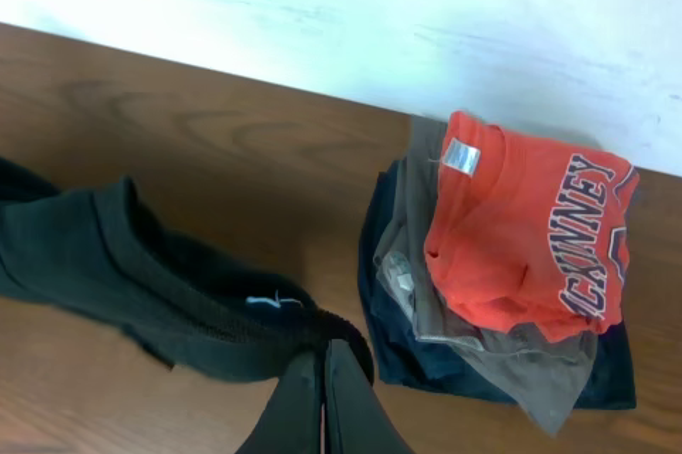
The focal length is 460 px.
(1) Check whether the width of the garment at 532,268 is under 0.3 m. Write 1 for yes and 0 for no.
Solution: 1
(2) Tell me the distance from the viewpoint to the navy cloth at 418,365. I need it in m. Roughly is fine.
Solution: about 0.49 m
